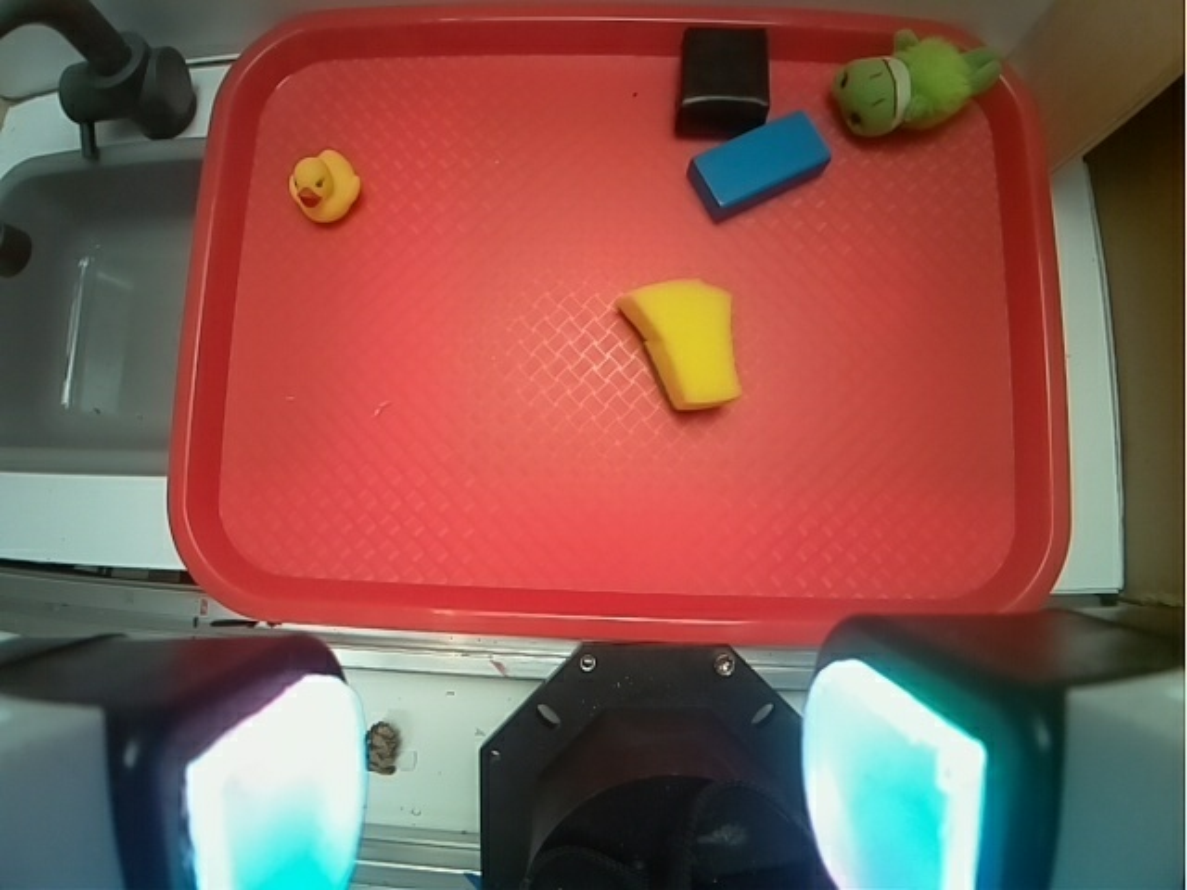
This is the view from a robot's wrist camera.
Prompt: Depth of the green sponge from the viewer in centimeters?
Response: 26.2cm

